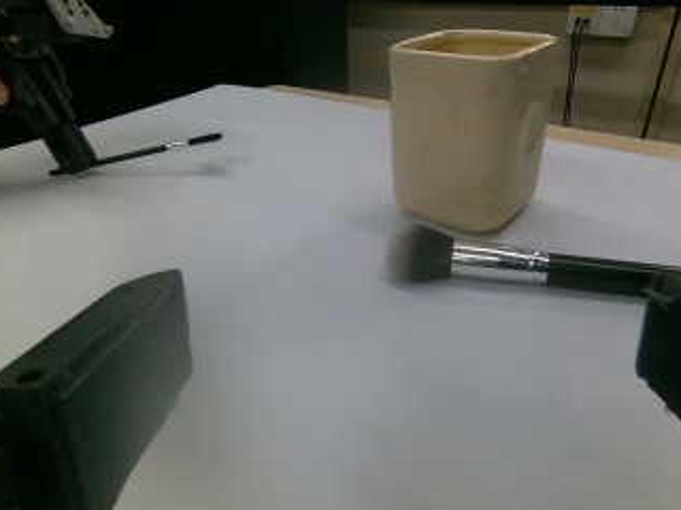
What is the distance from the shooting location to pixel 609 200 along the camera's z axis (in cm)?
31.4

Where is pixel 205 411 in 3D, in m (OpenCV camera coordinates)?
(-0.057, 0.066, 0.198)

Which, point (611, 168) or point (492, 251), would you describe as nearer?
point (492, 251)

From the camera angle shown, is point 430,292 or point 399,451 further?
point 430,292

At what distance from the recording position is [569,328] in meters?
0.214

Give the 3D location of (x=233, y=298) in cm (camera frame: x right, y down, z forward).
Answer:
(-5.9, 2.4, 26.1)

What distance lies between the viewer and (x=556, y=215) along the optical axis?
302 mm

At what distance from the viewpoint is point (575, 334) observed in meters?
0.210

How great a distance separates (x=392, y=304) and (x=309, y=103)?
40.6 cm

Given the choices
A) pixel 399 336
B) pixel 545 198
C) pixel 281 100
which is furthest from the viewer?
pixel 281 100

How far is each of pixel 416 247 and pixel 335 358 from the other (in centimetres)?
7.5

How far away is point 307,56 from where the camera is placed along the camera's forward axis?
4.426 feet

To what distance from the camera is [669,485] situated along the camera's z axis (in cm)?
14.8

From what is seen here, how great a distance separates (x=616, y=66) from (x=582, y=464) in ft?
4.683

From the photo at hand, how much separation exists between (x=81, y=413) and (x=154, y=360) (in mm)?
17

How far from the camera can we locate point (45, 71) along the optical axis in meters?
0.401

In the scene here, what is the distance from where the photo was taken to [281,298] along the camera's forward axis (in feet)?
0.842

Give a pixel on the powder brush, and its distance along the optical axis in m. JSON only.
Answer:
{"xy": [516, 260], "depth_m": 0.239}

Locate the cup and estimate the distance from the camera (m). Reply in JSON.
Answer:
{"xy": [471, 128], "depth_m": 0.249}
